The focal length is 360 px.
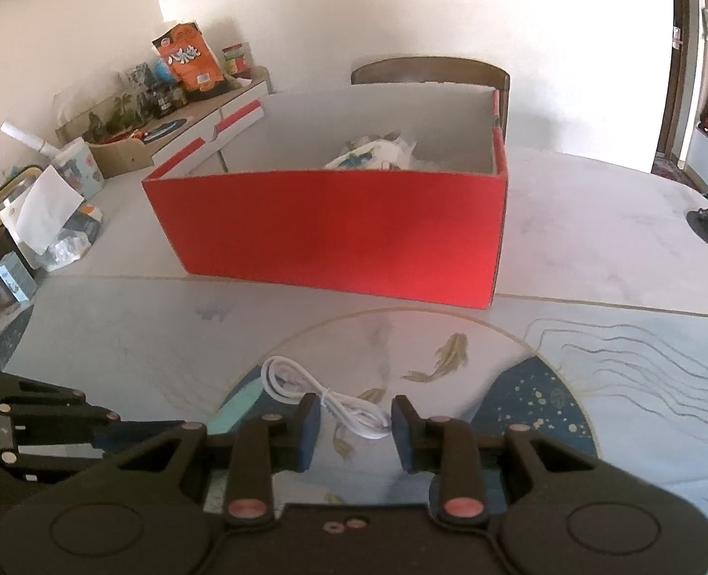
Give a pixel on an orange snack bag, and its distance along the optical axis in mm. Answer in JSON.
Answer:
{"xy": [188, 61], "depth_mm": 832}

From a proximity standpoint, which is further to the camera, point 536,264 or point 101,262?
point 101,262

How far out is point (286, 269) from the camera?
28.8cm

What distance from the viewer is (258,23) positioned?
91.1 centimetres

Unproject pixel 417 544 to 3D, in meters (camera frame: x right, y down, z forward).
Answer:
(0.010, 0.039, 0.045)

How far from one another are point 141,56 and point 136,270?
100.5cm

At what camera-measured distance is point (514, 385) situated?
209mm

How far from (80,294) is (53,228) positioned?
144 millimetres

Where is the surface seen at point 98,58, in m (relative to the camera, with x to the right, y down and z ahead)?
(-0.728, -0.677, 0.707)

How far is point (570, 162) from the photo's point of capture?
1.338ft

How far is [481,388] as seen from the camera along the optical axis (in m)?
0.21

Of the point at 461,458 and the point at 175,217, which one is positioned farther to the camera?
the point at 175,217

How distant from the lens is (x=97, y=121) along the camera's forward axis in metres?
0.69

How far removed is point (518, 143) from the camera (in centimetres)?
102.3

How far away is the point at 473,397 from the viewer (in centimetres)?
20.8

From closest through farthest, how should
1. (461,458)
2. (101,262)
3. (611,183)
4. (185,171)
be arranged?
(461,458), (185,171), (611,183), (101,262)

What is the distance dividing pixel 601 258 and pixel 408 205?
20.4cm

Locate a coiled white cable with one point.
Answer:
(325, 399)

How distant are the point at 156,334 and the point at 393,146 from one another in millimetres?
250
